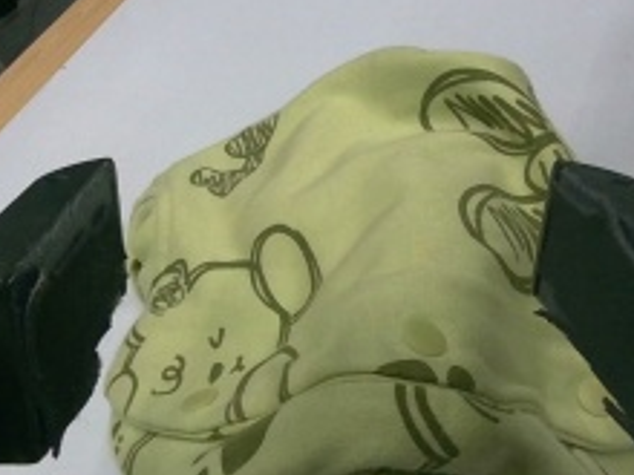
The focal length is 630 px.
Tell which is farther away: the bunched cloth seen at x=355, y=355 or point x=589, y=274. Tell me briefly.
The bunched cloth seen at x=355, y=355, it's more distant.
Which one is closer to the lens, point x=321, y=237 or point x=551, y=99, in this image? Tell me briefly.
Point x=321, y=237, by the look of it.
camera distance: point x=145, y=246 less than point x=269, y=274?
Nope
Please compute the straight-line distance between the bunched cloth seen at x=355, y=355 and point x=269, y=274. Tell me briefly.
It comes to 5.9 centimetres.
Camera-to-point x=436, y=358 range? Tell me briefly.
12.3 centimetres.
How far apart, point to point, are point x=145, y=246 and point x=606, y=154? Tell me briefly.
Around 17.5 centimetres, point to point.
